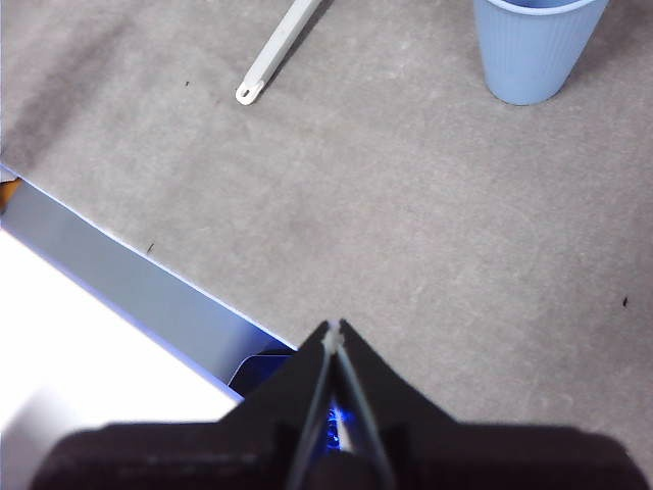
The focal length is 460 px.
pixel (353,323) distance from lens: 32.1cm
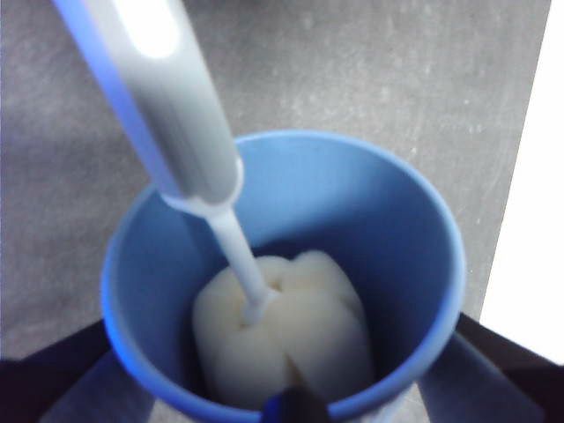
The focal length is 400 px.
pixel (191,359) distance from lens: 8.1cm
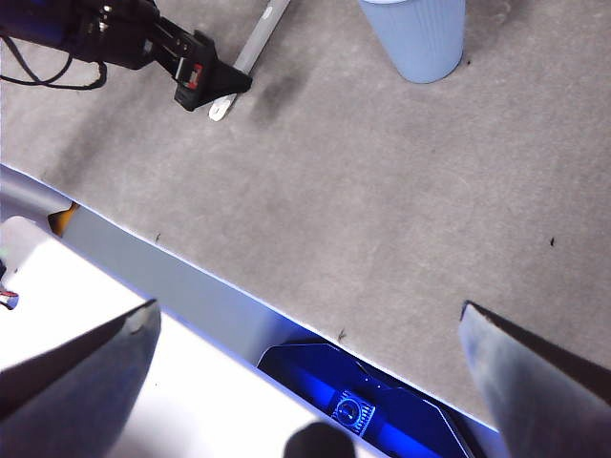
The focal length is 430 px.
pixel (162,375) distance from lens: 37.4cm
